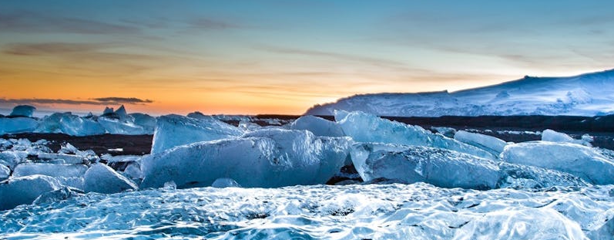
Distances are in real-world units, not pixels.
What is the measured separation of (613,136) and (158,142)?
14877mm

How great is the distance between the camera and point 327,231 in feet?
5.63

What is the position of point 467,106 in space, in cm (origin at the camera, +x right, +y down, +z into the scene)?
(1326, -108, 3819)

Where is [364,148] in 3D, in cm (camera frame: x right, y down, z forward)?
(52, 26, 413)

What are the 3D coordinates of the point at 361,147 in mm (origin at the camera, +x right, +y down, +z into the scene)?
(502, 251, 4184)

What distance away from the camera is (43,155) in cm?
647

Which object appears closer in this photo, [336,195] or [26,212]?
[26,212]

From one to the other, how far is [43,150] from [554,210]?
7888mm

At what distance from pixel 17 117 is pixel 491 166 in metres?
14.5

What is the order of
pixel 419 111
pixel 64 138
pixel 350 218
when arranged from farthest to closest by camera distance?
pixel 419 111 > pixel 64 138 > pixel 350 218

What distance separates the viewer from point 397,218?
1.85 meters

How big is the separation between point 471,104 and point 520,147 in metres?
35.3

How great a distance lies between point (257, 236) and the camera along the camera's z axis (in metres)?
1.63

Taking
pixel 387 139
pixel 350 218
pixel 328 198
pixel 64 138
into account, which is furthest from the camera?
pixel 64 138

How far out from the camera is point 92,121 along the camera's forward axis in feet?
42.7

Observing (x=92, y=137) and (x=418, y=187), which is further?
(x=92, y=137)

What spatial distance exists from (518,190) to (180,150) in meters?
2.69

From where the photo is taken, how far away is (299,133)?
4.23 metres

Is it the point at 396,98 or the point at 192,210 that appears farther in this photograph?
the point at 396,98

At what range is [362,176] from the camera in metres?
4.05

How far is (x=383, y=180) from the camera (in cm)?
357

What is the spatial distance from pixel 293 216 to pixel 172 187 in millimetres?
1373

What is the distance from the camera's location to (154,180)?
12.6ft
